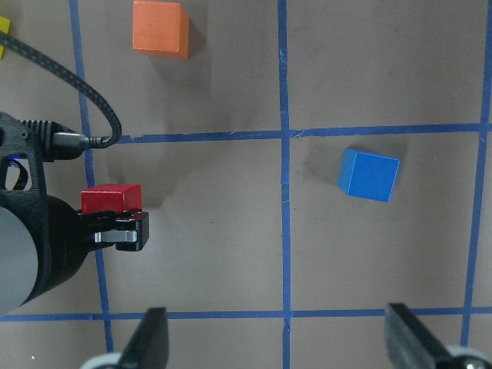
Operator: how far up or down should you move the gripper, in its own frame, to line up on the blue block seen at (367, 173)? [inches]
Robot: up: 1.7 in
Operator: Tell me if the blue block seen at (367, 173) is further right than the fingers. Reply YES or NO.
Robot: YES
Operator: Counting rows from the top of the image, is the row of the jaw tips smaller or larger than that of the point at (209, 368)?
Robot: smaller
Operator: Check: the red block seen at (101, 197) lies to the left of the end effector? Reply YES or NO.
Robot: YES
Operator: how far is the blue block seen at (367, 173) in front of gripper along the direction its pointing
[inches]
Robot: roughly 9.3 in
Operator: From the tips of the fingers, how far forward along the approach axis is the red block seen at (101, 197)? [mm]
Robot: roughly 173 mm
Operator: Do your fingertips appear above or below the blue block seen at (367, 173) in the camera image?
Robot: below
